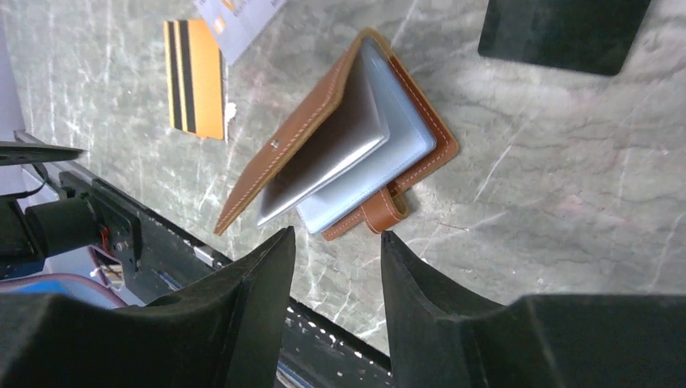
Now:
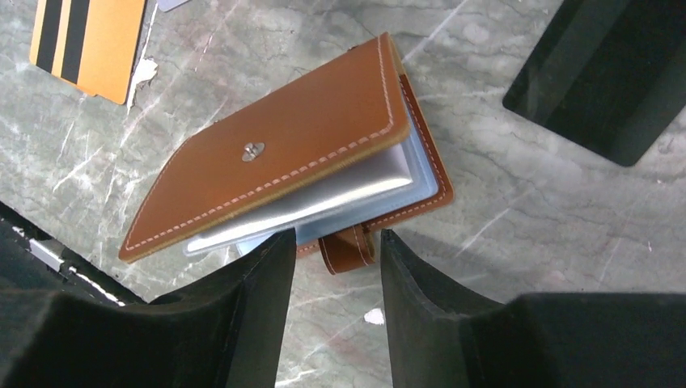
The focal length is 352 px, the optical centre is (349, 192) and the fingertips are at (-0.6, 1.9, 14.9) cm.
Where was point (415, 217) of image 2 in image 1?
[432, 172]
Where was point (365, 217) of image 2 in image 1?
[382, 180]
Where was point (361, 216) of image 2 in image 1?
[376, 180]
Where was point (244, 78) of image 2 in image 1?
[288, 96]
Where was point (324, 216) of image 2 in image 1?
[331, 181]
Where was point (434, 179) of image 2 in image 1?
[429, 136]
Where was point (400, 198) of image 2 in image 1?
[400, 157]
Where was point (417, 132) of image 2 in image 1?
[411, 99]
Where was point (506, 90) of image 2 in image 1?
[479, 40]
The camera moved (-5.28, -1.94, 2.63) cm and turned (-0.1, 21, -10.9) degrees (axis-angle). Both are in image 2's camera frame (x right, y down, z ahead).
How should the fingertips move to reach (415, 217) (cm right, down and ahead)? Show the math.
Match in image 1: (432, 172)
Lens distortion: small
Without the rotation = (432, 172) rotated by (0.1, -21, 10.9) degrees = (304, 175)
Disparity in x = 304 - 415 = -111 px
Pixels from centre = 304 - 349 = -45 px
Depth = (focal length * move right - pixels from centre * move ahead) / disparity = (352 * (-5.28) - (-45) * 2.63) / (-111) = (-1858.56 - (-118.35)) / (-111) = -1740.21 / (-111) = 15.7 cm
Right of the camera = (x - centre x) * depth / focal length = (415 - 349) * 15.7 / 352 = 2.9 cm
Down from the camera = (y - centre y) * depth / focal length = (217 - 192) * 15.7 / 352 = 1.1 cm
Offset = (right, down, depth) - fingertips = (2.9, 1.1, 15.7) - (-0.6, 1.9, 14.9) = (3.5, -0.8, 0.8) cm
Would the fingertips close on that exact spot? maybe
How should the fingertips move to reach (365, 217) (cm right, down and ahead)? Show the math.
Match in image 1: (382, 180)
Lens distortion: small
Without the rotation = (382, 180) rotated by (0.1, -21, 10.9) degrees = (253, 173)
Disparity in x = 253 - 365 = -112 px
Pixels from centre = 253 - 349 = -96 px
Depth = (focal length * move right - pixels from centre * move ahead) / disparity = (352 * (-5.28) - (-96) * 2.63) / (-112) = (-1858.56 - (-252.48)) / (-112) = -1606.08 / (-112) = 14.3 cm
Right of the camera = (x - centre x) * depth / focal length = (365 - 349) * 14.3 / 352 = 0.7 cm
Down from the camera = (y - centre y) * depth / focal length = (217 - 192) * 14.3 / 352 = 1.0 cm
Offset = (right, down, depth) - fingertips = (0.7, 1.0, 14.3) - (-0.6, 1.9, 14.9) = (1.3, -0.9, -0.6) cm
Would the fingertips close on that exact spot? yes
